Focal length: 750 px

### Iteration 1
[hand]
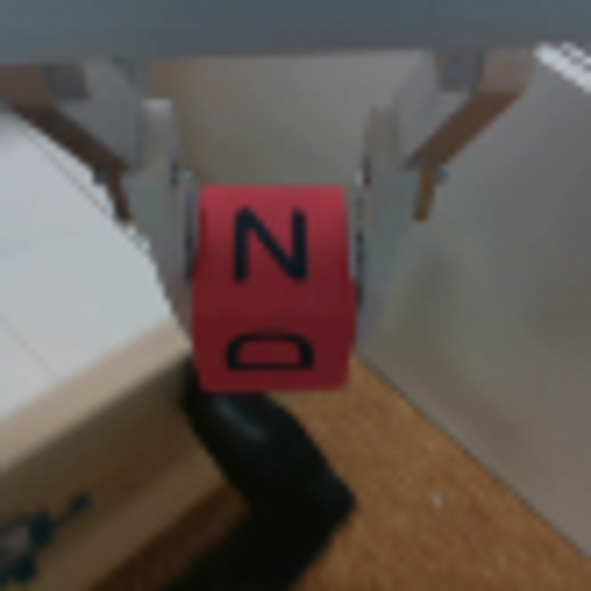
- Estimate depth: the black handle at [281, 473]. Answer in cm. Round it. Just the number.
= 26
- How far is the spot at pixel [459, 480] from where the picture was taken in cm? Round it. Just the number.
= 45
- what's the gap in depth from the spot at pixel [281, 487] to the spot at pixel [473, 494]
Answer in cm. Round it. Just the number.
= 19
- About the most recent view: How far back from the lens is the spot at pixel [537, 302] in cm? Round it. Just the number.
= 36

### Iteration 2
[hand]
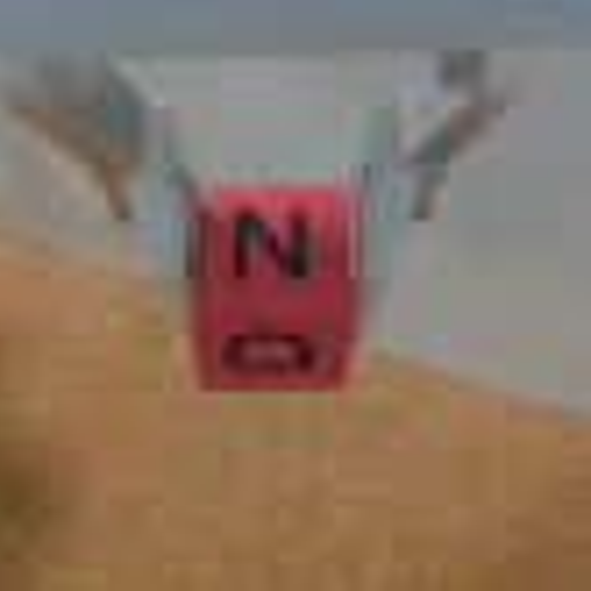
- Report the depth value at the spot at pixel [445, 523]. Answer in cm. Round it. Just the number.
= 42
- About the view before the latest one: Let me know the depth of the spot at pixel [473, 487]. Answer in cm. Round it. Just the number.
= 45
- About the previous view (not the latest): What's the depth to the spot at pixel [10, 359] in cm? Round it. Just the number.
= 28
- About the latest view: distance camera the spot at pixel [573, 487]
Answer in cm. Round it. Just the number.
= 43
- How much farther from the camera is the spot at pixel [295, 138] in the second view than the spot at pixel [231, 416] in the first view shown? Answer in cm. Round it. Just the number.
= 13
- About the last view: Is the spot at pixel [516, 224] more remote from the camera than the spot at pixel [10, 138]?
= nope
